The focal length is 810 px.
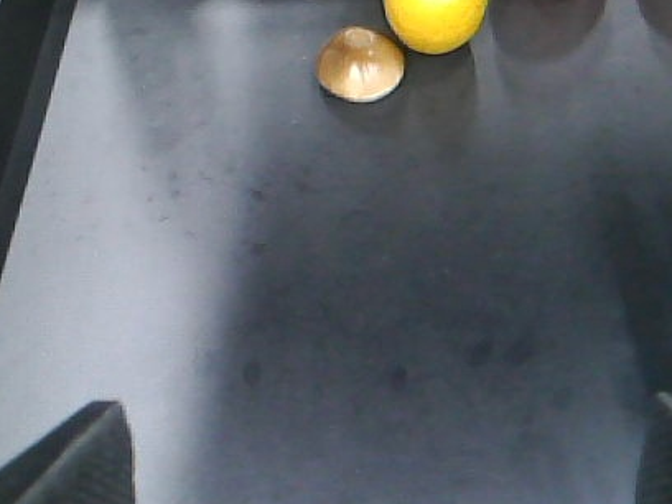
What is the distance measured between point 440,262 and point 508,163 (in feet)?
0.32

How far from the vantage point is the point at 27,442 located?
48.5 cm

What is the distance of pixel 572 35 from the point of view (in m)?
0.64

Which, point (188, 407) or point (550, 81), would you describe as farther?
point (550, 81)

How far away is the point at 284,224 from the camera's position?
22.48 inches

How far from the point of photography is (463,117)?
23.97 inches

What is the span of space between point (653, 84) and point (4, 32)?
1.612ft

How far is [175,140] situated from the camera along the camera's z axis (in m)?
0.63

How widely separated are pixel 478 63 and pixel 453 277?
0.661ft

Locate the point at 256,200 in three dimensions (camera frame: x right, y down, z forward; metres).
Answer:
(-0.057, -0.036, 0.587)

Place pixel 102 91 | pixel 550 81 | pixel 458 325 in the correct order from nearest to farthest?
pixel 458 325 → pixel 550 81 → pixel 102 91

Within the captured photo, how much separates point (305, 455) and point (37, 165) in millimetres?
314

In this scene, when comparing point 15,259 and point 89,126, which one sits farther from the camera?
point 89,126

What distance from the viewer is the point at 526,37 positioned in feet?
2.13

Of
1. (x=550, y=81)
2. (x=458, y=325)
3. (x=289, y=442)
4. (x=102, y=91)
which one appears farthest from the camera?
(x=102, y=91)

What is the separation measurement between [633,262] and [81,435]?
465mm

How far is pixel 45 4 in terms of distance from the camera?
71.1cm

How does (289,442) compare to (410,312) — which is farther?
(410,312)

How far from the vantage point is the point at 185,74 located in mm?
669

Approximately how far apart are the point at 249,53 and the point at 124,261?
0.21m

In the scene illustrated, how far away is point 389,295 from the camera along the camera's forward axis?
0.53 m

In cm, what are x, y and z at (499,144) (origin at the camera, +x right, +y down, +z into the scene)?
(11.8, -7.8, 59.0)

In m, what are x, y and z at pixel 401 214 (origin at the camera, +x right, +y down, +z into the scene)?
(0.044, -0.025, 0.564)
